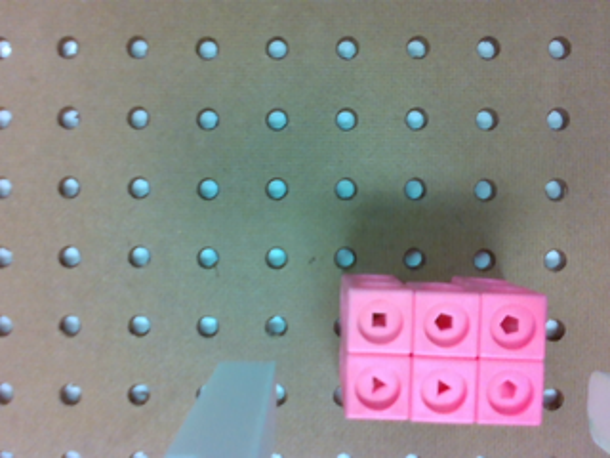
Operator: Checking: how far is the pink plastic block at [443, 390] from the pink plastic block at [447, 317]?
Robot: Approx. 22 millimetres.
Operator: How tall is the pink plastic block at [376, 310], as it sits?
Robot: Approx. 41 millimetres.
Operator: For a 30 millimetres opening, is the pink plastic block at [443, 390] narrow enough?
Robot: Yes.
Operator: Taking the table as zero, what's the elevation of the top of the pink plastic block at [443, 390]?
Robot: Approx. 41 millimetres.
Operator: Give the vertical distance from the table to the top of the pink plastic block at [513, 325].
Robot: Approx. 40 millimetres.
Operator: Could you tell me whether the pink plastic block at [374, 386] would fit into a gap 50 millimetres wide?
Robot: Yes.
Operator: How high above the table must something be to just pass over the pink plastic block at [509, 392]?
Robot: Approx. 40 millimetres.
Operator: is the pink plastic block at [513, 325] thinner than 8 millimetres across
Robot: No.
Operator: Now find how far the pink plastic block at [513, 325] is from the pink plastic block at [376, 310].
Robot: Approx. 42 millimetres.
